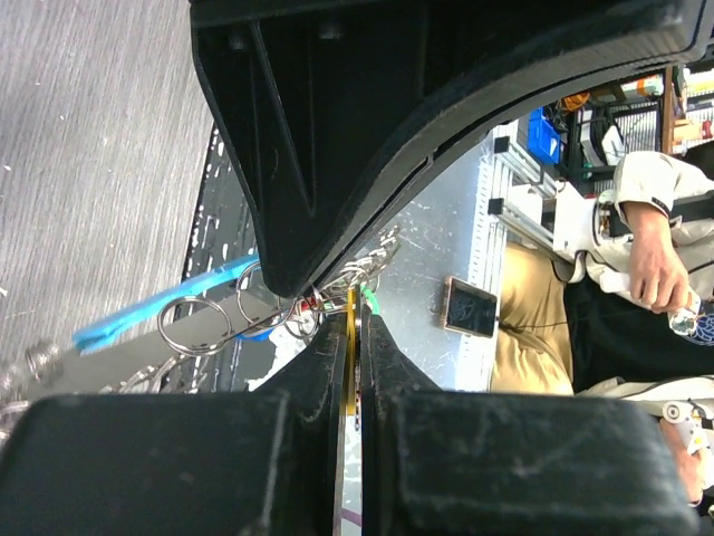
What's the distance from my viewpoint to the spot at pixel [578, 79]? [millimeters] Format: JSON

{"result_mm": 83}

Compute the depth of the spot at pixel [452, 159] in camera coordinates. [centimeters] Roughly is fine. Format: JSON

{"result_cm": 11}

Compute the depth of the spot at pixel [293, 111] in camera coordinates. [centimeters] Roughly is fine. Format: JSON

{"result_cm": 10}

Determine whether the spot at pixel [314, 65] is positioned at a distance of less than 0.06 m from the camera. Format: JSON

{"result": false}

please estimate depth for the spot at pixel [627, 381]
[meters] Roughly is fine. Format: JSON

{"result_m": 0.91}

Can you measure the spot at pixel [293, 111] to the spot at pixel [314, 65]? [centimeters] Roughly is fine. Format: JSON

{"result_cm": 1}

